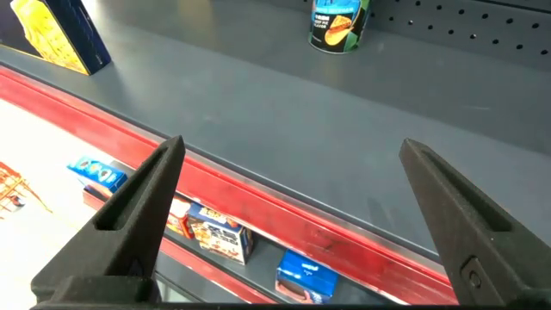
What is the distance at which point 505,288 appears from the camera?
0.07 meters

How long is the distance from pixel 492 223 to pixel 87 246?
4.43 inches

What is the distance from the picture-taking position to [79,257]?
0.222 ft

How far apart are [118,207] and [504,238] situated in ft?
0.36

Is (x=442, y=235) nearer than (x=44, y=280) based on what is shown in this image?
No

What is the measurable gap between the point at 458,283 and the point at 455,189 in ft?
0.10

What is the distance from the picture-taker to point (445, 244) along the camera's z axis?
9.3 centimetres

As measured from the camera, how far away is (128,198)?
0.09 m

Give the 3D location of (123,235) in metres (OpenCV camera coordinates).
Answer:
(-0.040, 0.021, 0.074)

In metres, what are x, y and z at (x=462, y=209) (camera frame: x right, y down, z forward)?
(0.058, 0.017, 0.085)

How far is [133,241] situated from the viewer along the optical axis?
77 millimetres

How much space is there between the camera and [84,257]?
0.223 feet

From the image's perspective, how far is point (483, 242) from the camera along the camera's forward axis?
0.248ft

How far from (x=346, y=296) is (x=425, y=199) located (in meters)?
0.46

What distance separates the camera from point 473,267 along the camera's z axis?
0.259 ft
